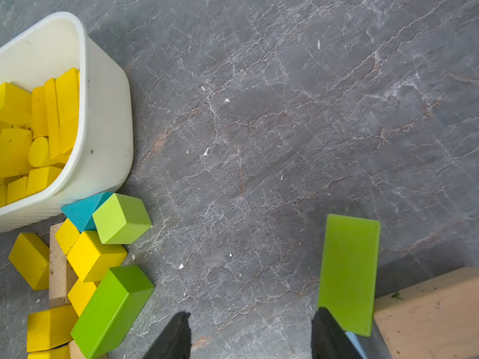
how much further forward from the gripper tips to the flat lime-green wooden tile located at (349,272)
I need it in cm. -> Approximately 4.2 cm
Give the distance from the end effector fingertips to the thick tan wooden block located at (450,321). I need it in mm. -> Approximately 101 mm
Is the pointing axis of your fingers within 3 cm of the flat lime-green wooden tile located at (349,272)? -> No
